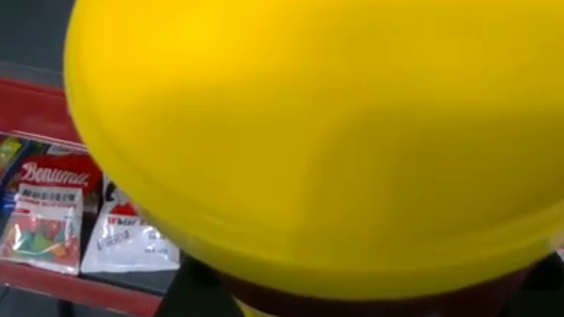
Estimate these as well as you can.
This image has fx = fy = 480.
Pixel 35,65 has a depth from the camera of 31.4 centimetres.
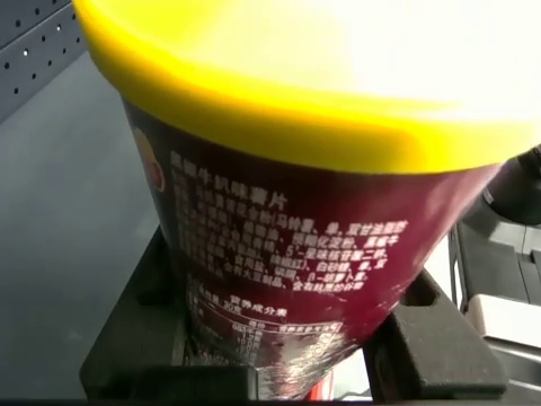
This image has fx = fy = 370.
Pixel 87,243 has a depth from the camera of 24.3 centimetres.
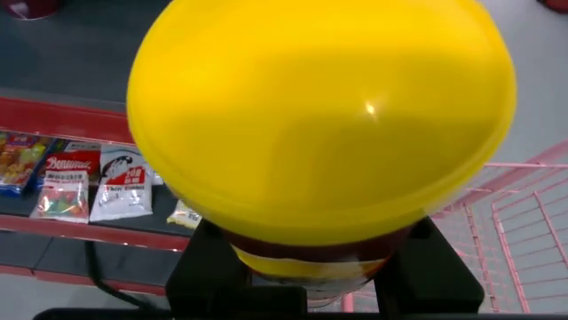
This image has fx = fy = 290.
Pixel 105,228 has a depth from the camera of 66.3 centimetres.
